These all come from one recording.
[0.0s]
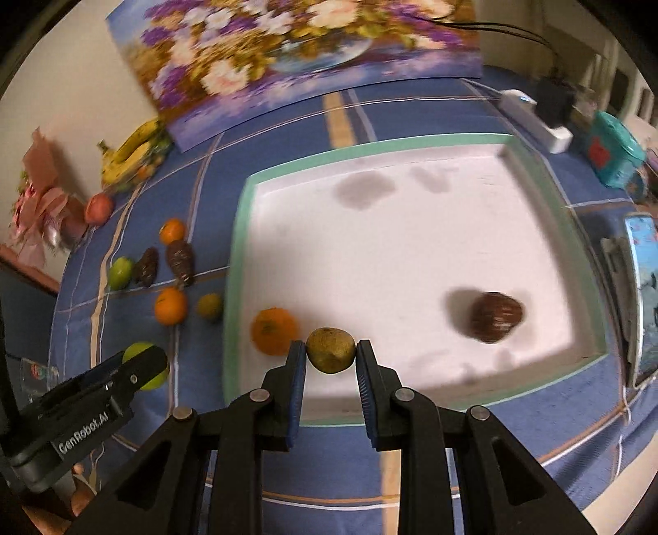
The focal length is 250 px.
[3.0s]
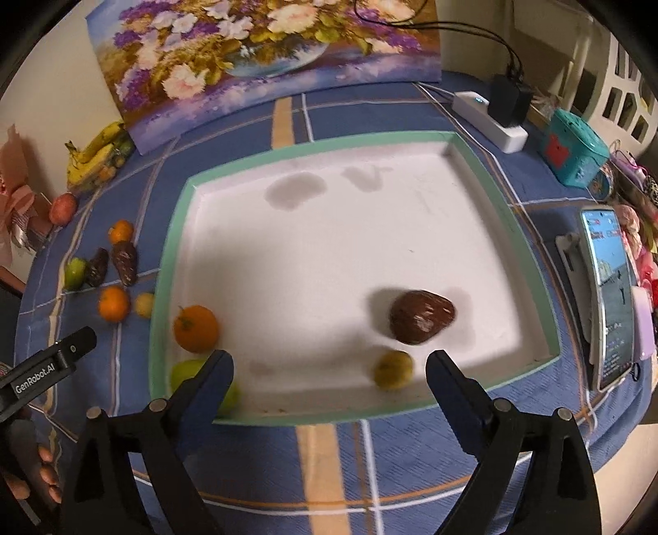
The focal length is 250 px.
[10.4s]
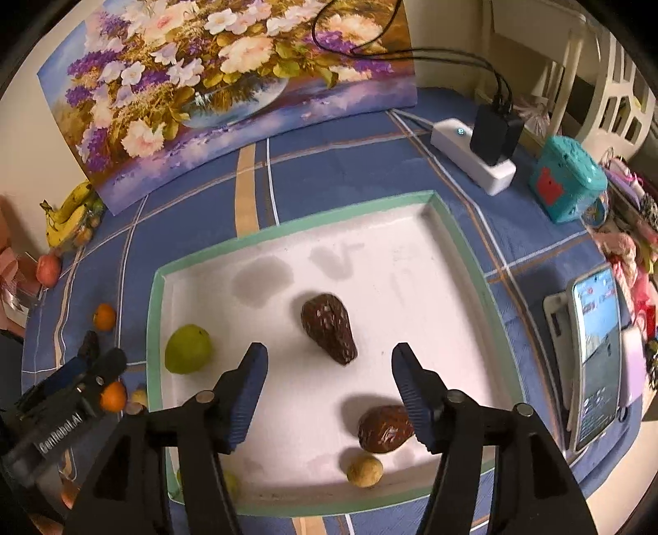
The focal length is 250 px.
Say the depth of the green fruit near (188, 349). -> 176 mm
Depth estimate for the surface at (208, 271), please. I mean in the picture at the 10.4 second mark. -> 239 mm
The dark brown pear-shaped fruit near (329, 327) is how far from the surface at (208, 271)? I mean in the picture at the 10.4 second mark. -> 146 mm
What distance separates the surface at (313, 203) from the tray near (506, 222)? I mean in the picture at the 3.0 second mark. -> 172 mm
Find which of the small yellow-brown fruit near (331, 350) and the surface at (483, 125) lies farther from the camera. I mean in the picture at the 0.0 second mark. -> The surface at (483, 125)
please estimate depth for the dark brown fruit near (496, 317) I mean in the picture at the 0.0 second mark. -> 132 mm
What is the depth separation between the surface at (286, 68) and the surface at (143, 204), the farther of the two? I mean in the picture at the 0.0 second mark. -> 67 mm
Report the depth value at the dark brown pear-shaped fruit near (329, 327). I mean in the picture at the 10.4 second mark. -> 174 mm
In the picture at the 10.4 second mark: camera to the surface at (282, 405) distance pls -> 178 mm
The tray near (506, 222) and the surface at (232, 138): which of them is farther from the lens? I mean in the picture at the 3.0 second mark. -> The surface at (232, 138)
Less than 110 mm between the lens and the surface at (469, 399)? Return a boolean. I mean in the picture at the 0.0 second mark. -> False
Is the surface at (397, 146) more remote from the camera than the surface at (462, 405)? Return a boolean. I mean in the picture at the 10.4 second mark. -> True
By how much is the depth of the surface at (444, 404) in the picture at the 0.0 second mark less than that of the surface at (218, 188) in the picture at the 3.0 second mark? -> 97 mm
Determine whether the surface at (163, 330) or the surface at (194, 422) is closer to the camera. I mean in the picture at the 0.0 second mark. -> The surface at (194, 422)
